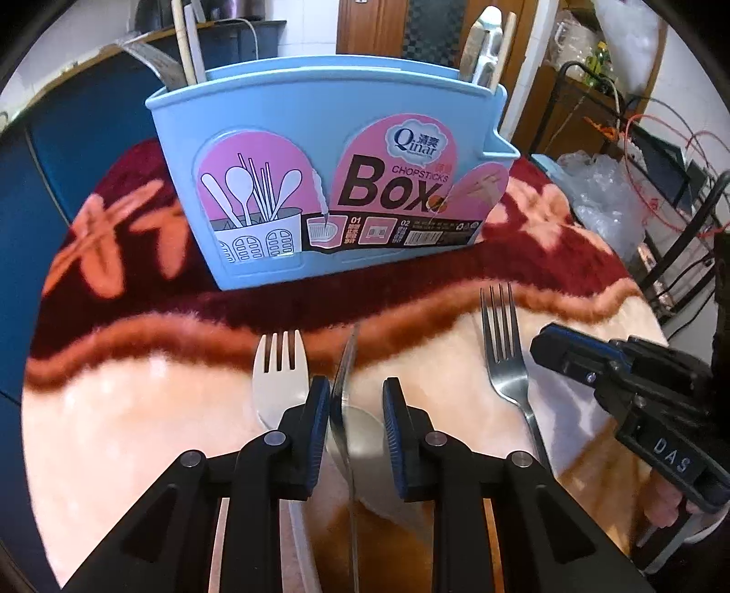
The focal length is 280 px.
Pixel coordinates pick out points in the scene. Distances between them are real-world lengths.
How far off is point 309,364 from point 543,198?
1.004 feet

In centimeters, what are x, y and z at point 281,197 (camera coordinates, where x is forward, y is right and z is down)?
(11.1, -3.3, -5.0)

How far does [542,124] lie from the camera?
1.353ft

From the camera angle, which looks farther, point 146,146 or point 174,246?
point 146,146

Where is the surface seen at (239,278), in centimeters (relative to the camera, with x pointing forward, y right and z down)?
(14.9, -6.8, -1.9)

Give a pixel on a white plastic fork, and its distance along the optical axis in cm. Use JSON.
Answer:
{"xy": [279, 370], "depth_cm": 12.2}

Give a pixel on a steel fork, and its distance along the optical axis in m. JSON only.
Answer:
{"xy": [339, 410], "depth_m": 0.118}

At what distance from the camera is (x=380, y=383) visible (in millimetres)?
128

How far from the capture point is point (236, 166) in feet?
0.304

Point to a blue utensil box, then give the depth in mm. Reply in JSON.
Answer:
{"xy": [329, 183], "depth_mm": 112}

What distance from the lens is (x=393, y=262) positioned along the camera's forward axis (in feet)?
0.559

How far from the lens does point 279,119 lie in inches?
3.21

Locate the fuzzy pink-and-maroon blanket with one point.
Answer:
[114, 411]

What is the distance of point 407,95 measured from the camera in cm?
8.3

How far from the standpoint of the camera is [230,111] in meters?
0.073

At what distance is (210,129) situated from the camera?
3.00 inches

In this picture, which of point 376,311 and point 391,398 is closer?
point 391,398

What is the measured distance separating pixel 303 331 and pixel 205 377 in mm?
55

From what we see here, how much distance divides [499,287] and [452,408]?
0.088 metres

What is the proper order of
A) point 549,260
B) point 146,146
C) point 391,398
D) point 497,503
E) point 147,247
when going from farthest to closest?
point 146,146 → point 549,260 → point 147,247 → point 391,398 → point 497,503

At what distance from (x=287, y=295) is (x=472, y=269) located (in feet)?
0.387
